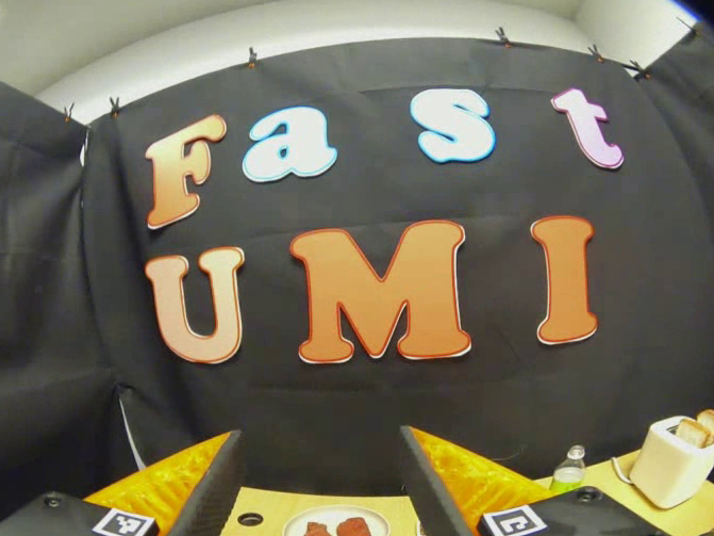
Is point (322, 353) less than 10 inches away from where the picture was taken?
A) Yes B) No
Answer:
B
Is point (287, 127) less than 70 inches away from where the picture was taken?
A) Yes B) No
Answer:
A
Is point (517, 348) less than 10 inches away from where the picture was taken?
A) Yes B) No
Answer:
B
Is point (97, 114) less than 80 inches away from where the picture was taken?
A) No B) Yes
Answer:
B
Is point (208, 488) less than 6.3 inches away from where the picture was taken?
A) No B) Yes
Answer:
B
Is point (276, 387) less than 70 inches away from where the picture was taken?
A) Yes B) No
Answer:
A
